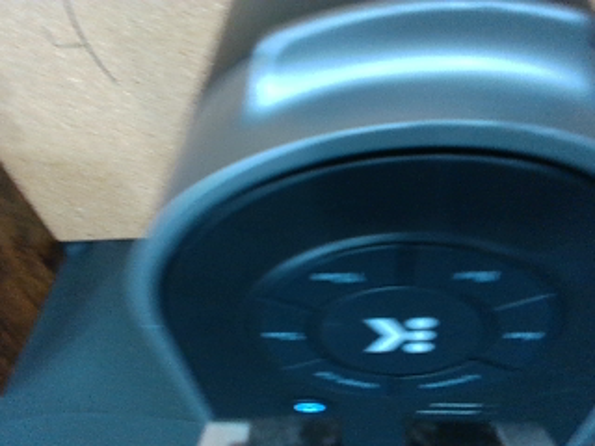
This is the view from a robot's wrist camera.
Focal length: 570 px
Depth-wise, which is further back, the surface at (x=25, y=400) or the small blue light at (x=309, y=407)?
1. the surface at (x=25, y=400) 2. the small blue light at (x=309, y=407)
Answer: 1. the surface at (x=25, y=400)
